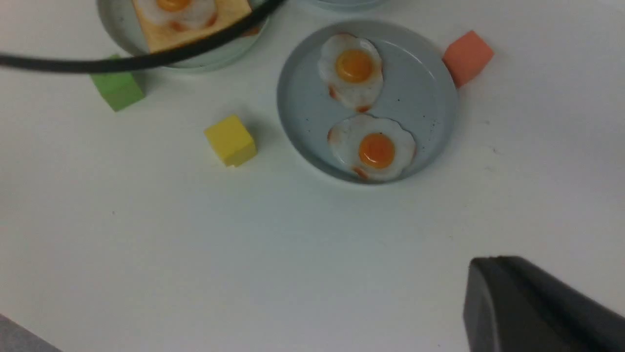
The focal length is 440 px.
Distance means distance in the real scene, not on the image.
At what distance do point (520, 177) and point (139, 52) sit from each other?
419 millimetres

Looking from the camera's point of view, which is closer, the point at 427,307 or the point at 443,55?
the point at 427,307

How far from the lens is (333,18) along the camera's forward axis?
1.679 ft

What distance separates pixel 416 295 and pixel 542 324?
349 mm

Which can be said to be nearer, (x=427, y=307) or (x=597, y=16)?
(x=427, y=307)

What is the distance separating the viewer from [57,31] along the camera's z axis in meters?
0.481

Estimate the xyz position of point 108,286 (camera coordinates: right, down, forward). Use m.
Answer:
(-0.195, 0.093, 0.407)

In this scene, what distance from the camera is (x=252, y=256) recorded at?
0.423 meters

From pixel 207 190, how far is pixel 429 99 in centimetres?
25.5

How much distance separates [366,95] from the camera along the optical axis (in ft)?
1.560

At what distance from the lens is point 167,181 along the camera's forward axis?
0.440 m

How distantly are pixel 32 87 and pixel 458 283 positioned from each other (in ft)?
1.556

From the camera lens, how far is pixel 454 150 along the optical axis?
1.549ft

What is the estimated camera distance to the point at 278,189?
0.445m

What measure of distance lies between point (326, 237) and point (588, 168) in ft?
0.953

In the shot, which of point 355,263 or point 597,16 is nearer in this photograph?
point 355,263

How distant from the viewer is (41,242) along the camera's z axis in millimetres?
415

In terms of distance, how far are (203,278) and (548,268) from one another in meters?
0.333

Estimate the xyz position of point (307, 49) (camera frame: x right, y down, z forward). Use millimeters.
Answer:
(-16, -146, 482)

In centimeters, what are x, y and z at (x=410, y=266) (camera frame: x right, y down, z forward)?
(8.6, 8.0, 42.9)

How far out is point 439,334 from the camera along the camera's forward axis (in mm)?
411
